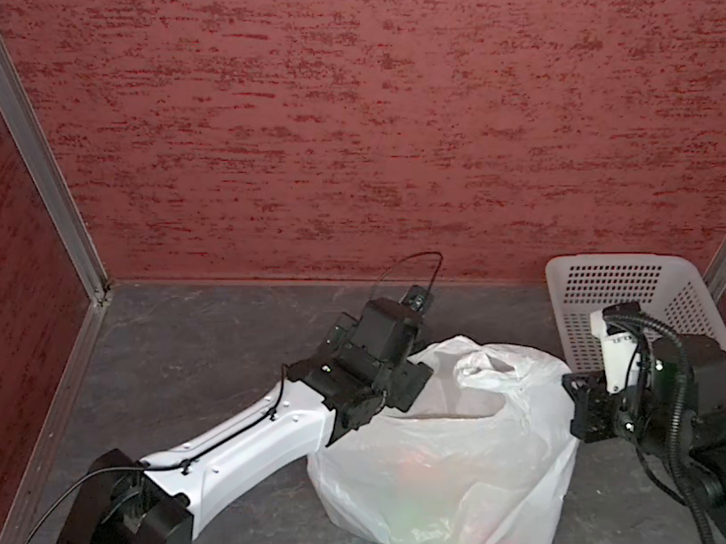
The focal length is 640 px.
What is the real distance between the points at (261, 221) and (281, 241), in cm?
5.5
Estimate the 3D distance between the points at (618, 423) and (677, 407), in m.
0.10
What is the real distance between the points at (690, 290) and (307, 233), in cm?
68.5
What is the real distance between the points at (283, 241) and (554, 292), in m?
0.50
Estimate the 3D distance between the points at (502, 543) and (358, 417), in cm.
31.0
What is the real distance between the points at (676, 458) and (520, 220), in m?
0.68
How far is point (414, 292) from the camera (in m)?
0.77
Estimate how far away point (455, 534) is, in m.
0.84
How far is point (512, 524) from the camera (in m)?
0.81
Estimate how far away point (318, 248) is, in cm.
120.4
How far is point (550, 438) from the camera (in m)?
0.82
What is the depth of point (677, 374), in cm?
55.3
